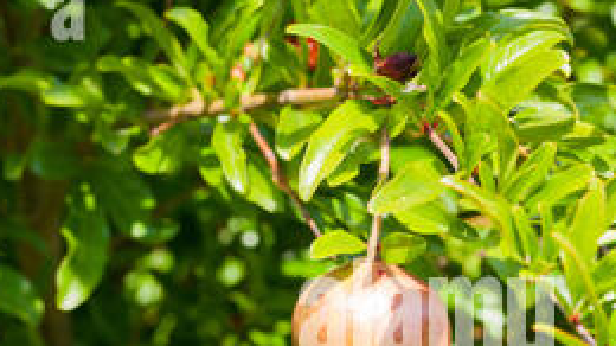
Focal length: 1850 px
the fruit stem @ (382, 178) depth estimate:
0.73 meters
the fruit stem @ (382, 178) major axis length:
0.05 meters
